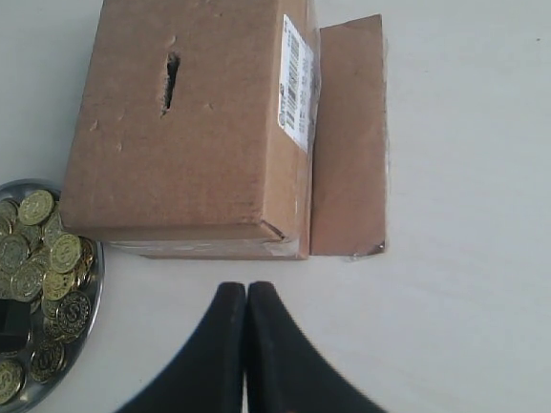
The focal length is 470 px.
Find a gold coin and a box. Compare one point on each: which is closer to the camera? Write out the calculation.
Gold coin: pixel (36, 205), depth: about 41.7 cm
Box: pixel (189, 166), depth: about 26.2 cm
Depths: 26.2 < 41.7
Closer: box
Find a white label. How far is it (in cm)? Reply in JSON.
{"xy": [297, 54], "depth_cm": 29.8}
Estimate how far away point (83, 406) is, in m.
0.35
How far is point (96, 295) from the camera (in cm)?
36.7
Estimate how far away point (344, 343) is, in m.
0.30
